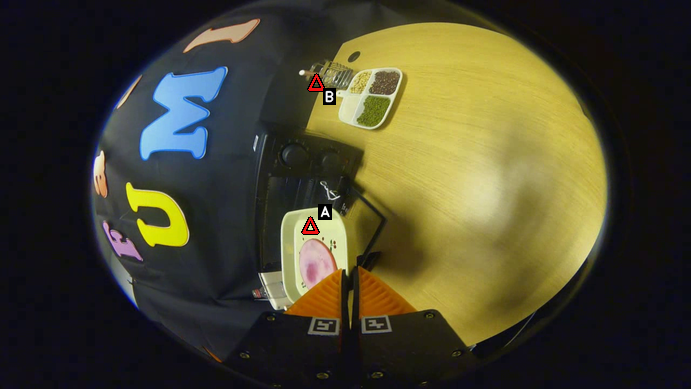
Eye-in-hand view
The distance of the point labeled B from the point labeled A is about 38.7 cm.
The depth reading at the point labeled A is 21.1 cm.
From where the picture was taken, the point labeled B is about 33.8 cm away.
